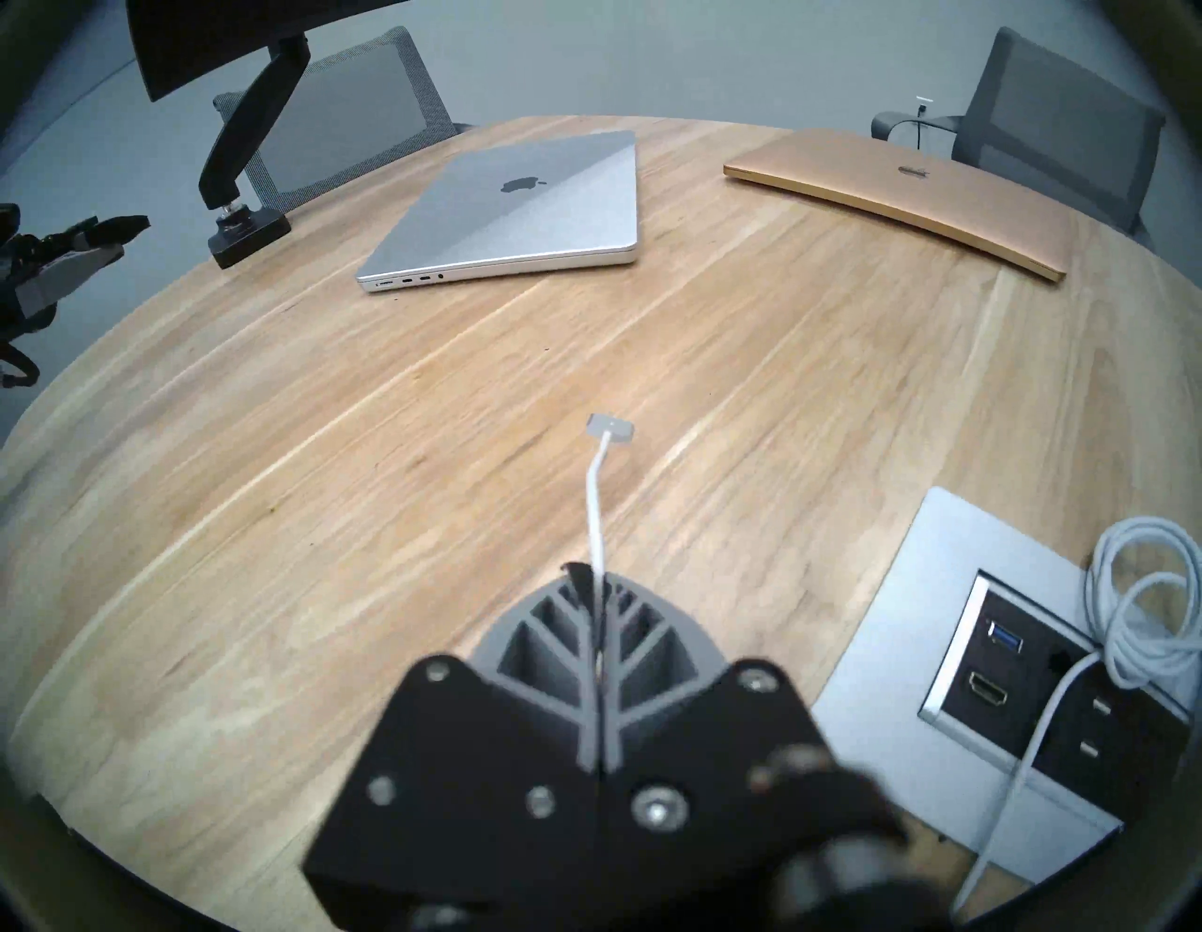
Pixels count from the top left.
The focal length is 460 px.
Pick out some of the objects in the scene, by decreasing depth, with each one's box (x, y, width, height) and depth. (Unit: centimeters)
gray mesh office chair: [213, 27, 257, 185]; 84.4 cm
silver laptop: [356, 131, 283, 161]; 37.2 cm
gold laptop: [724, 129, 347, 153]; 29.8 cm

